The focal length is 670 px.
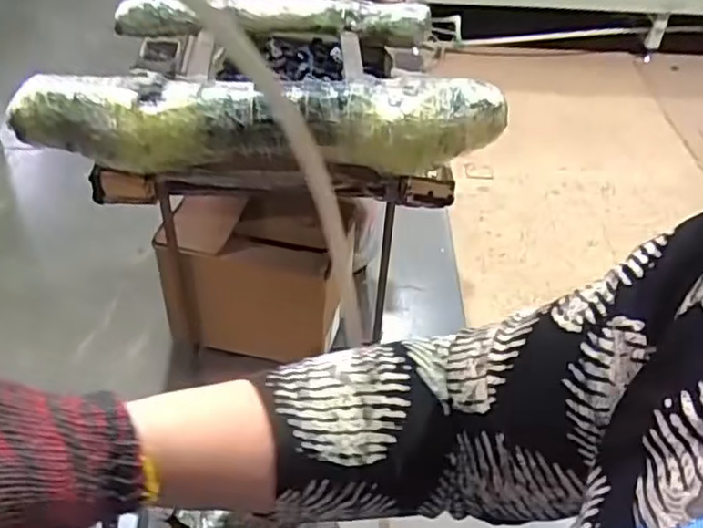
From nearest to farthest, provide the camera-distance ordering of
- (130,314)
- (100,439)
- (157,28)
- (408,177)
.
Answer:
1. (100,439)
2. (408,177)
3. (157,28)
4. (130,314)

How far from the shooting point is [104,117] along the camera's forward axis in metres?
1.21

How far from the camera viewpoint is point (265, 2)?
1.53 metres

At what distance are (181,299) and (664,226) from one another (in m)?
1.87

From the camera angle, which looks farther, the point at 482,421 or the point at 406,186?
the point at 406,186

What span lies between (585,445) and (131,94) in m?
1.10

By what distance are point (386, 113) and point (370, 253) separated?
2.760ft

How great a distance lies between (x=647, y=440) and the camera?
239mm

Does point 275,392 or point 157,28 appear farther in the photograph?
point 157,28

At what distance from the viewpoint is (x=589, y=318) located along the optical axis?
0.30 m

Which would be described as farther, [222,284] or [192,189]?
[222,284]

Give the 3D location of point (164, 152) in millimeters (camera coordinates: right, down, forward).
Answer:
(-337, -198, 1249)

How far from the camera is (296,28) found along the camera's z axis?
5.248ft

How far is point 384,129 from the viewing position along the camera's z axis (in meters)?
1.23

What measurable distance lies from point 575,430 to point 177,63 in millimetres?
1714

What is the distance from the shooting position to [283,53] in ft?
5.18

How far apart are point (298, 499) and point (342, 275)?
1444mm

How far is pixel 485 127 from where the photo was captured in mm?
1267

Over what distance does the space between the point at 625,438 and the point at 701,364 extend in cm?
4.2

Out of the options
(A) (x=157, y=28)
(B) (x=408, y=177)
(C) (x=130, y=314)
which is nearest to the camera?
(B) (x=408, y=177)

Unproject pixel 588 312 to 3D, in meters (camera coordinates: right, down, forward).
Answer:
(0.110, 0.023, 0.304)

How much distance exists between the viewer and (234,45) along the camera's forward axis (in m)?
1.56

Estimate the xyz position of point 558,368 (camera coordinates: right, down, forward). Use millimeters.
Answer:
(98, 50, 308)
